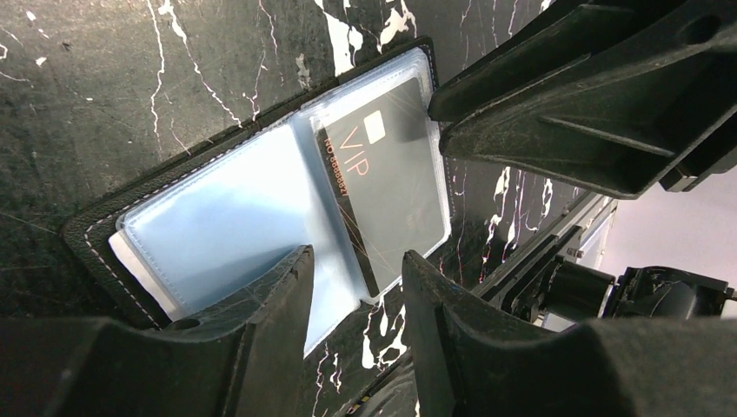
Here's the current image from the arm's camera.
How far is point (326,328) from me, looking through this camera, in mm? around 167mm
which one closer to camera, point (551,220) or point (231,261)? point (231,261)
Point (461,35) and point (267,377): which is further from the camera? point (461,35)
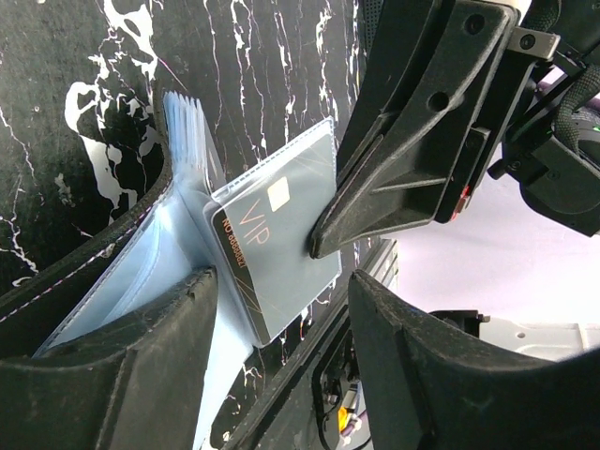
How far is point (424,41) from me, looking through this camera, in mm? around 177mm
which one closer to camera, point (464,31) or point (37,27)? point (37,27)
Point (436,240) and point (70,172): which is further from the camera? point (436,240)
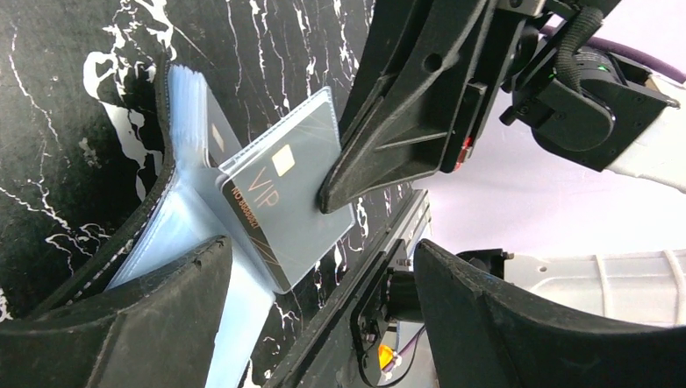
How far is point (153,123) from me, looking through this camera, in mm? around 179mm
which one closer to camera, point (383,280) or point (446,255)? point (446,255)
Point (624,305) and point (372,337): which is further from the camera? point (372,337)
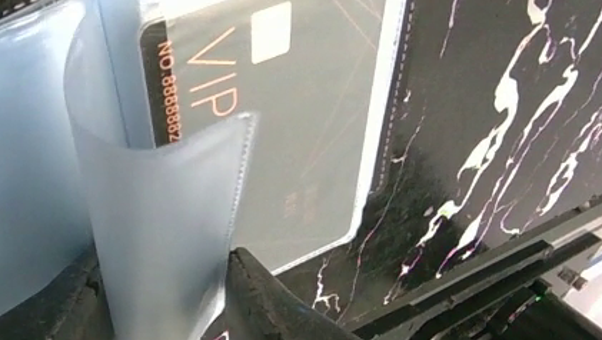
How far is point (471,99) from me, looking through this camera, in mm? around 234mm
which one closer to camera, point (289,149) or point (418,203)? point (289,149)
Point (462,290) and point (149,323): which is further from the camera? point (462,290)
